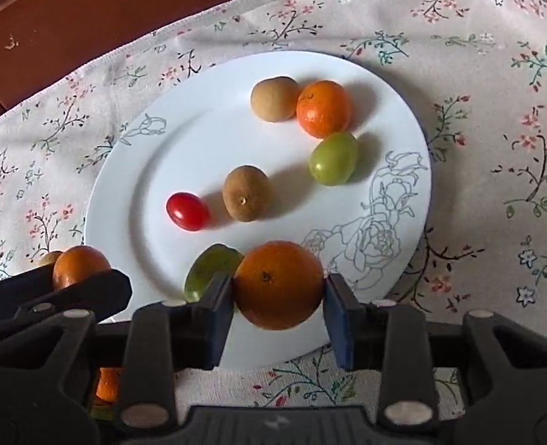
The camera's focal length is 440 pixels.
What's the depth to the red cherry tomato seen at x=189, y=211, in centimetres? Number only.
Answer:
24.2
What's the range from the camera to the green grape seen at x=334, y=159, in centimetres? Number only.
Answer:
22.6
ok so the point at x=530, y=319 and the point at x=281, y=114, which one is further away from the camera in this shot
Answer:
point at x=281, y=114
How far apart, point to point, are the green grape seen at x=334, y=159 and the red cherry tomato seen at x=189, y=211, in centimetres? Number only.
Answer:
8.3
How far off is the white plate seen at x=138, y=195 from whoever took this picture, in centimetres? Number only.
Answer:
27.4
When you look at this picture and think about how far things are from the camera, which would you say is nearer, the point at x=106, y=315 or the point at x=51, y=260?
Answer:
point at x=106, y=315
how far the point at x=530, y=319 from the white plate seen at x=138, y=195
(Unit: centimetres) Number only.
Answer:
23.1
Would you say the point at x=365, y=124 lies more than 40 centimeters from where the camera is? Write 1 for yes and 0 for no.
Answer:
0
